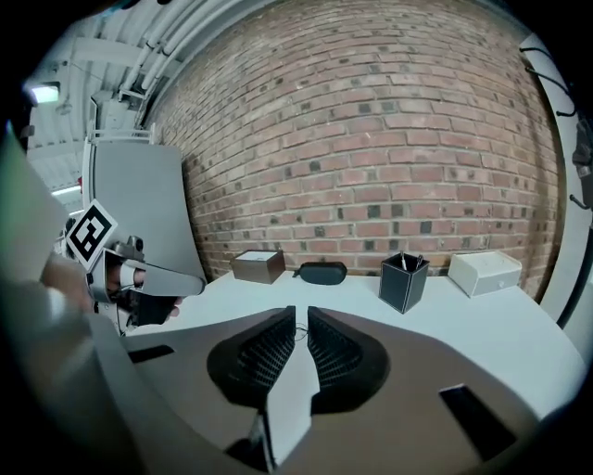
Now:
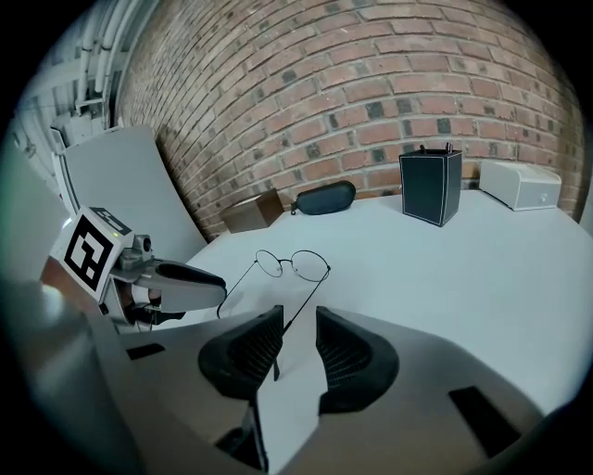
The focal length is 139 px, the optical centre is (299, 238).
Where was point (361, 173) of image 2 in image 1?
[353, 256]
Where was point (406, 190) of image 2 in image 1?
[382, 284]
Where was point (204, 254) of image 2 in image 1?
[207, 291]
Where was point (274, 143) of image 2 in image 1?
[290, 216]
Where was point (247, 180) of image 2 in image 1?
[259, 236]
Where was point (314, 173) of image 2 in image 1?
[317, 248]
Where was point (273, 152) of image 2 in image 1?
[288, 223]
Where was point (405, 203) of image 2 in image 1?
[380, 292]
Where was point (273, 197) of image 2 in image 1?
[280, 258]
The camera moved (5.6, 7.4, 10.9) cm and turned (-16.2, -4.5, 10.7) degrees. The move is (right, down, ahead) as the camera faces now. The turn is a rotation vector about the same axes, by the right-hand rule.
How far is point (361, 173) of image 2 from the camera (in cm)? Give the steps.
Same point in image 1: (353, 256)
Lens distortion: too large to triangulate
Depth by eye ~ 36.1 cm
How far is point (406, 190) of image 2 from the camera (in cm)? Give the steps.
Same point in image 1: (382, 284)
Lens distortion: too large to triangulate
Depth by eye ~ 21.7 cm
